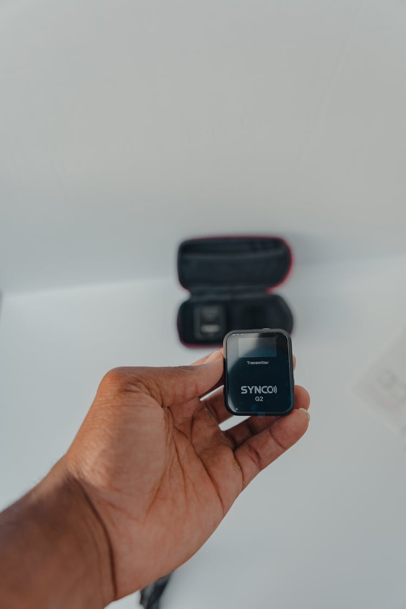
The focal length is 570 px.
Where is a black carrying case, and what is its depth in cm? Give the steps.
Position in the image: (231, 286)
Edges: (177, 321), (289, 249)
Size in pixels = √((289 − 177)² + (321 − 249)²) = 133 px
Physical size ≈ 18.5 cm
Distance = focal length × physical size ÷ size in pixels = 570 × 18.5 ÷ 133 = 79.3 cm
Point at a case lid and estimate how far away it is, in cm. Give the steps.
Position in the image: (233, 263)
Edges: (177, 266), (291, 259)
Size in pixels = √((291 − 177)² + (266 − 259)²) = 114 px
Physical size ≈ 15.6 cm
Distance = focal length × physical size ÷ size in pixels = 570 × 15.6 ÷ 114 = 78.0 cm
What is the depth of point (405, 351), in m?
0.790
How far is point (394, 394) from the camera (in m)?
0.768
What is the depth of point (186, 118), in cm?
62.5
